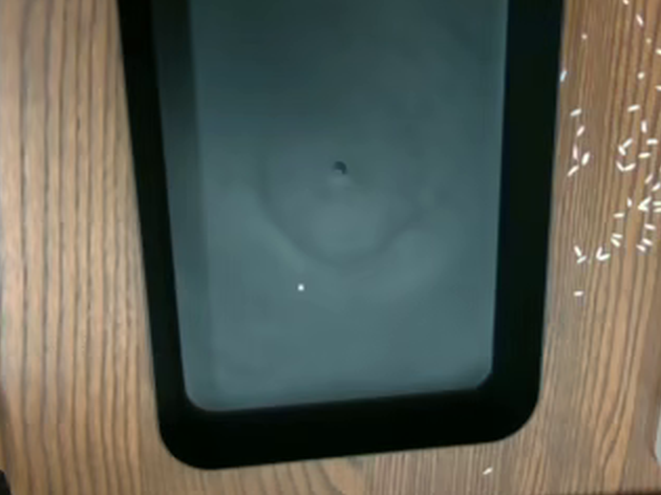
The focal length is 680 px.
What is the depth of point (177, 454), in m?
0.35
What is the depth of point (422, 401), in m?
0.38
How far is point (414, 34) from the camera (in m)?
0.33
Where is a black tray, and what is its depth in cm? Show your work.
Position in the image: (338, 15)
Edge pixels: (137, 177), (550, 177)
Size in the image = 550 − 137 = 413 px
Real size ≈ 20.6 cm
Depth = focal length × real size / size in the image = 680 × 20.6 / 413 = 33.9 cm
